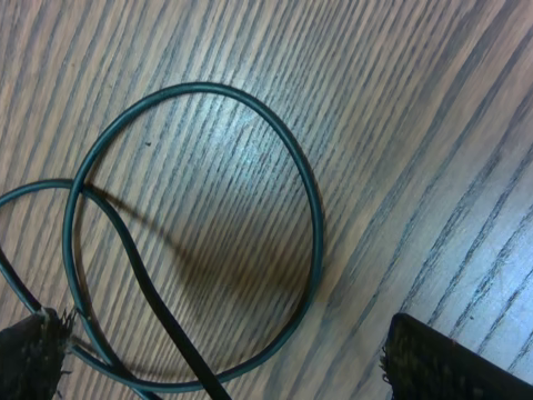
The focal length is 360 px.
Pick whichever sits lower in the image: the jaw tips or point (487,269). The jaw tips are lower in the image.
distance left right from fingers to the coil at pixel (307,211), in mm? About 29 millimetres to the right, I think.
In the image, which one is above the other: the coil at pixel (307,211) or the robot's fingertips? In the image, the coil at pixel (307,211) is above the robot's fingertips.
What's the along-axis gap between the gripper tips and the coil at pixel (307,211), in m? Something like 0.052 metres.
